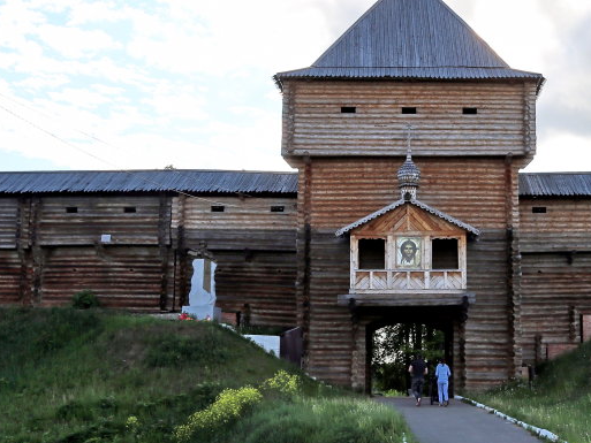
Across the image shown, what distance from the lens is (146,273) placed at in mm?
31340

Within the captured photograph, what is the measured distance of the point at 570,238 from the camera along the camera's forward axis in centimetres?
2898

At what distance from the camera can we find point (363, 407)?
1659cm

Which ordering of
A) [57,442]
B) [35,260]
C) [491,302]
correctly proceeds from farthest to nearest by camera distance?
[35,260] > [491,302] > [57,442]

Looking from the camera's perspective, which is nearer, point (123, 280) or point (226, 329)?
point (226, 329)

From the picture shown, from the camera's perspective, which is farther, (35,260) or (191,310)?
(35,260)

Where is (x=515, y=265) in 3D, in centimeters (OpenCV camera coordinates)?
(751, 151, 2705)

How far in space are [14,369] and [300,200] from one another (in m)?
10.4

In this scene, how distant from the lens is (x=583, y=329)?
1128 inches

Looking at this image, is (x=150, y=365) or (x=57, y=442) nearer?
(x=57, y=442)

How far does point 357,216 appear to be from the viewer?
28.1 meters

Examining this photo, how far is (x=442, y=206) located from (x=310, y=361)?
6965 mm

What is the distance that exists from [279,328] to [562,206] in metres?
11.5

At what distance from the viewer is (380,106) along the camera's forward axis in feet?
93.1

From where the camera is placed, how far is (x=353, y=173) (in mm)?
28396

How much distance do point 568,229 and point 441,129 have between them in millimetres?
6202

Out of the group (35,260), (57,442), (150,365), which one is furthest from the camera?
(35,260)

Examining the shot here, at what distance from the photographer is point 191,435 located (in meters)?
18.7

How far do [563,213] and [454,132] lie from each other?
17.6ft

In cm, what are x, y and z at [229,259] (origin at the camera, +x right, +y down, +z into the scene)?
(-241, 142, 3106)

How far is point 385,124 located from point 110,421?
548 inches

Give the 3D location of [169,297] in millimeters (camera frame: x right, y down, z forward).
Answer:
(-4605, 2820, 31155)

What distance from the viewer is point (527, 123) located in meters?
27.5
